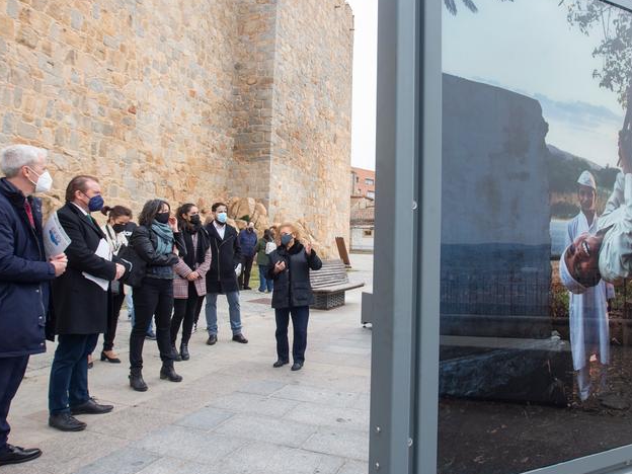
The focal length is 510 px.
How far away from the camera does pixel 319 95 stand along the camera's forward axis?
70.2ft

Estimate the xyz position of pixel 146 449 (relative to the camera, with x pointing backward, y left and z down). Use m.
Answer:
(-3.24, 1.03, 1.30)

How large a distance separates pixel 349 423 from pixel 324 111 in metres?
19.5

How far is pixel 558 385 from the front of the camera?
55.0 inches

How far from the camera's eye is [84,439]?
3443mm

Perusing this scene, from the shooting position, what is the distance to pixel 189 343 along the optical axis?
6646 mm

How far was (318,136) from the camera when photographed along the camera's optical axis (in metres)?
21.5

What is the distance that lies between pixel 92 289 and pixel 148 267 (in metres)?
1.08

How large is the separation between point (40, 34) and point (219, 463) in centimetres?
1049

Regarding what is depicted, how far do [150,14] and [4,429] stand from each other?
42.3ft

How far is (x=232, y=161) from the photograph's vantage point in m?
17.8

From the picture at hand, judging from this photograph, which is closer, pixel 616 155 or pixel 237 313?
pixel 616 155

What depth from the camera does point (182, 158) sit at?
598 inches

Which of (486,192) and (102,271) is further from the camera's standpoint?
(102,271)

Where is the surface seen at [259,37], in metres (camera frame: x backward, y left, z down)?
(-17.67, 1.90, -6.89)

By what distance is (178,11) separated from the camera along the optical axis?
48.2ft

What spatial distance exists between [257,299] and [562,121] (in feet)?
31.7

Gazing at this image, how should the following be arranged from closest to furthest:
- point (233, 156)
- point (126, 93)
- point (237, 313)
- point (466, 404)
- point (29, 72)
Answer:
1. point (466, 404)
2. point (237, 313)
3. point (29, 72)
4. point (126, 93)
5. point (233, 156)

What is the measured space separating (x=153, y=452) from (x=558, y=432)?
2.56m

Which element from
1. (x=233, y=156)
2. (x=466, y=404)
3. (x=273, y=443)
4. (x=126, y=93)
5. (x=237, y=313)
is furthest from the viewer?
(x=233, y=156)

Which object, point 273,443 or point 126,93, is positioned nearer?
point 273,443

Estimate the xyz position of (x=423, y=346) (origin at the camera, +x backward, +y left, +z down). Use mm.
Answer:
(-1159, -249, 251)

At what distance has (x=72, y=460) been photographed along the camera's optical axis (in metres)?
3.11
